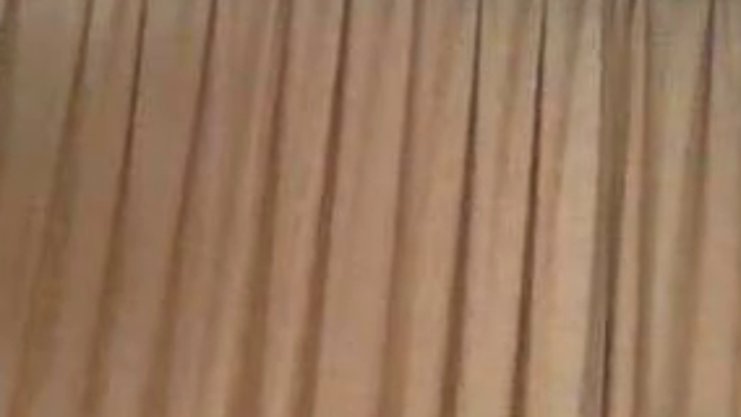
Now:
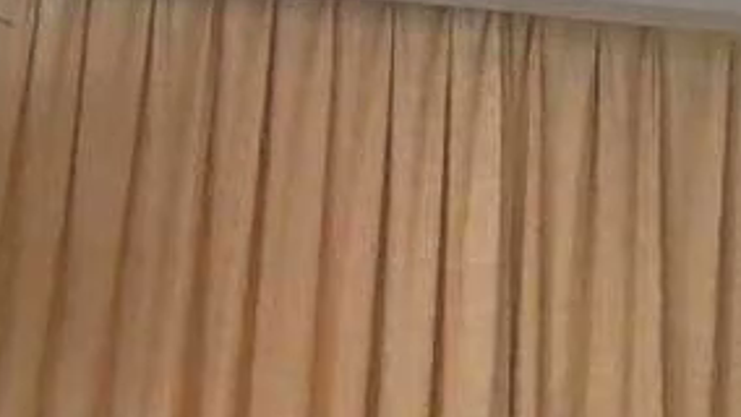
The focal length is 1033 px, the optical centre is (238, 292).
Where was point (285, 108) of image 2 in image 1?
[361, 66]
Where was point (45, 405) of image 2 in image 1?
[95, 383]
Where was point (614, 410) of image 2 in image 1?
[722, 405]
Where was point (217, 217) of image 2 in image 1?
[284, 184]
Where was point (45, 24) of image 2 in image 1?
out of view
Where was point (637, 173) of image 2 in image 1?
out of view
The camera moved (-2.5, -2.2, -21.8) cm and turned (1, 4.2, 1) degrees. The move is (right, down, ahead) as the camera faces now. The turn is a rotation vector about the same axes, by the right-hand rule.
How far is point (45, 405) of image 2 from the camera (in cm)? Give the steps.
Same point in image 1: (95, 383)
Lens distortion: small
Without the rotation = (95, 383) rotated by (-1, -4.2, -1) degrees = (18, 406)
Parallax in x = 18 - 45 = -27 px
Pixels from centre = 18 - 238 = -220 px
Depth = (focal length · move right - pixels from centre · move ahead) / parallax = (1033 · (-2.5) - (-220) · (-21.8)) / (-27) = (-2582.5 - 4796) / (-27) = -7378.5 / (-27) = 273.3 cm
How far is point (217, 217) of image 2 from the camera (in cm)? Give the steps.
Same point in image 1: (284, 184)
Lens distortion: small
Without the rotation = (284, 184) rotated by (-1, -4.2, -1) degrees = (206, 202)
Parallax in y = 202 - 217 = -15 px
Pixels from centre = 202 - 292 = -90 px
Depth = (focal length · move down - pixels from centre · move ahead) / parallax = (1033 · (-2.2) - (-90) · (-21.8)) / (-15) = (-2272.6 - 1962) / (-15) = -4234.6 / (-15) = 282.3 cm
